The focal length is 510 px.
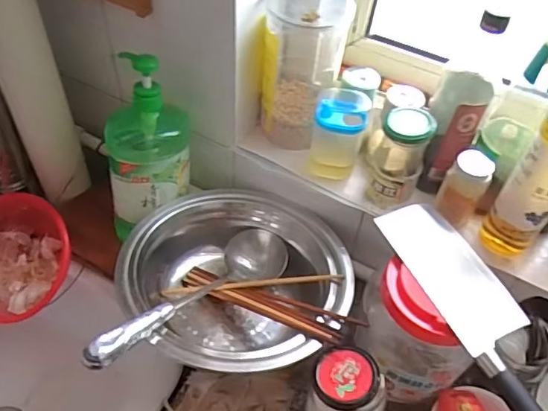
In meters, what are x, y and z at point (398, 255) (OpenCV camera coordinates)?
(0.135, 0.053, 0.552)

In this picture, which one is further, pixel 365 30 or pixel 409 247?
pixel 365 30

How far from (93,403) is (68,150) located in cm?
36.8

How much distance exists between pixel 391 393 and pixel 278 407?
13.6 cm

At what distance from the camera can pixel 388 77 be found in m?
0.70

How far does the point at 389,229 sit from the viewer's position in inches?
22.58

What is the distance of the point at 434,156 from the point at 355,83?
13.3 centimetres

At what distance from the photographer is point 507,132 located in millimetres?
618

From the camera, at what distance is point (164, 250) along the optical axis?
0.66 metres

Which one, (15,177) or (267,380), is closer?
(267,380)

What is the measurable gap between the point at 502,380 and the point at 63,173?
636mm

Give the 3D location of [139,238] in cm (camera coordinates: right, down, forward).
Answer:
(-16.5, 4.1, 62.9)

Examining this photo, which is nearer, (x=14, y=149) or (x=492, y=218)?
(x=492, y=218)

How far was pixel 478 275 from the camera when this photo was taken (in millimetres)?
545

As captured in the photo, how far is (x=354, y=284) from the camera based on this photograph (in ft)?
2.02

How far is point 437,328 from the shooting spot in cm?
51.4

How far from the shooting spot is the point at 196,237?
0.70m

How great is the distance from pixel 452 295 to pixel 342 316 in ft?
0.41

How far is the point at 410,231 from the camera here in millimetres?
574

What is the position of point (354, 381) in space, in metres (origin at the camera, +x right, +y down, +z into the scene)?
(0.084, 0.182, 0.530)

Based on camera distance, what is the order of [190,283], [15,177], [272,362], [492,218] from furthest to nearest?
[15,177] > [190,283] > [492,218] > [272,362]

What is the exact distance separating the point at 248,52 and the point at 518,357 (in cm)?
46.9

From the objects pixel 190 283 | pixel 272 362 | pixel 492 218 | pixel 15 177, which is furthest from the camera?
pixel 15 177
